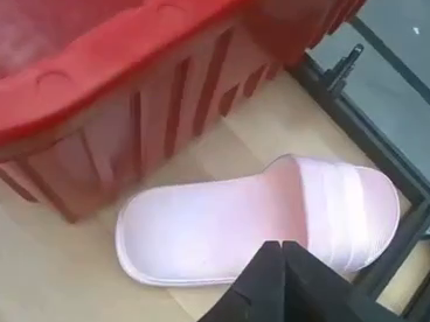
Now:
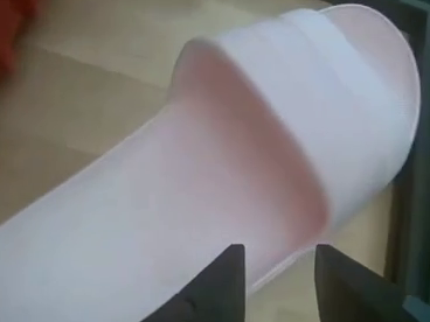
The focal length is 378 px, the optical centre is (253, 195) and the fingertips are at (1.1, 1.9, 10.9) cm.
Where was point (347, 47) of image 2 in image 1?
[364, 194]
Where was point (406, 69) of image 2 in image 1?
[391, 221]
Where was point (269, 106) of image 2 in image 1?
[305, 205]
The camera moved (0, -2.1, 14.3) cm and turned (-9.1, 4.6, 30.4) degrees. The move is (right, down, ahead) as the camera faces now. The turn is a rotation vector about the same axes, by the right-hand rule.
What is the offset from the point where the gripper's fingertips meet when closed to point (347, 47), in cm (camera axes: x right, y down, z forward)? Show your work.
Same point in image 1: (364, 194)
Lens distortion: small
With the camera's turn undone = (364, 194) rotated by (9.1, -4.6, -30.4) degrees = (304, 88)
Shift in x = 304 - 347 = -43 px
Pixels from centre = 304 - 253 = 51 px
Depth = (focal length * move right - pixels from centre * move ahead) / shift = (378 * 0 - 51 * 14.3) / (-43) = (0 - 729.3) / (-43) = -729.3 / (-43) = 17.0 cm
Right of the camera = (x - centre x) * depth / focal length = (347 - 253) * 17.0 / 378 = 4.2 cm
Down from the camera = (y - centre y) * depth / focal length = (47 - 195) * 17.0 / 378 = -6.7 cm
From the fingertips = (right, down, depth) - fingertips = (4.2, -6.7, 17.0) - (1.1, 1.9, 10.9) = (3.1, -8.6, 6.1) cm
Between the fingers? no
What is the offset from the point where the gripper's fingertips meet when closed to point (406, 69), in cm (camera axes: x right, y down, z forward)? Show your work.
Same point in image 1: (391, 221)
Lens distortion: small
With the camera's turn undone = (391, 221) rotated by (9.1, -4.6, -30.4) degrees = (339, 99)
Shift in x = 339 - 406 = -67 px
Pixels from centre = 339 - 253 = 86 px
Depth = (focal length * move right - pixels from centre * move ahead) / shift = (378 * 0 - 86 * 14.3) / (-67) = (0 - 1229.8) / (-67) = -1229.8 / (-67) = 18.4 cm
Right of the camera = (x - centre x) * depth / focal length = (406 - 253) * 18.4 / 378 = 7.4 cm
Down from the camera = (y - centre y) * depth / focal length = (69 - 195) * 18.4 / 378 = -6.1 cm
From the fingertips = (right, down, depth) - fingertips = (7.4, -6.1, 18.4) - (1.1, 1.9, 10.9) = (6.3, -8.0, 7.5) cm
Between the fingers? no
